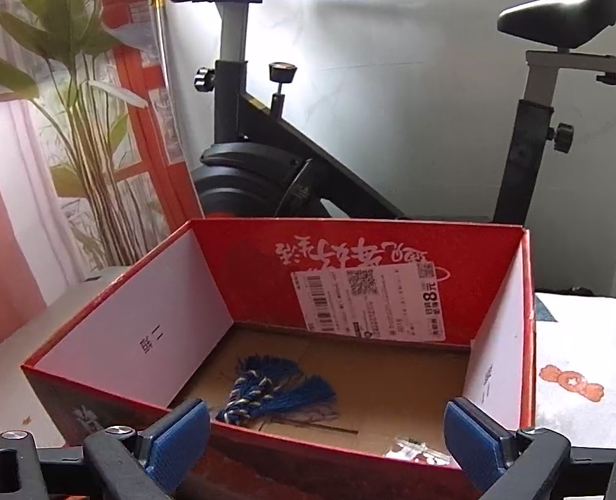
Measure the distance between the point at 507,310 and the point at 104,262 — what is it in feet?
2.055

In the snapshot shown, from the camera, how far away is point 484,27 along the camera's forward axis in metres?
0.905

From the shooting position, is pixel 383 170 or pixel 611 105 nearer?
pixel 611 105

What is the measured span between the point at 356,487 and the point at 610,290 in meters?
1.150

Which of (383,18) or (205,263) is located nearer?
(205,263)

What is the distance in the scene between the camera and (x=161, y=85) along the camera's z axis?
0.807 meters

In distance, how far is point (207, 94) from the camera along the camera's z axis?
119.3cm

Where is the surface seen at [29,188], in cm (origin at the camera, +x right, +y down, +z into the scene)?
(-38.9, -9.4, 58.6)

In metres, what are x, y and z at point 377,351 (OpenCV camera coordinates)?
(0.061, 0.088, 0.408)

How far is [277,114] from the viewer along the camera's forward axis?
897 mm

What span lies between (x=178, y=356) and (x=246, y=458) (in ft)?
0.704

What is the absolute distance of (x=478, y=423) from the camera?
0.112m

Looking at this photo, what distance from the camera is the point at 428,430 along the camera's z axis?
32.0 cm

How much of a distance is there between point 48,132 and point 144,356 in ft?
1.405

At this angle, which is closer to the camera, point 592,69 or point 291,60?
point 592,69

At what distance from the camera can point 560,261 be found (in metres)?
1.079

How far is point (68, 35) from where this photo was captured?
608mm
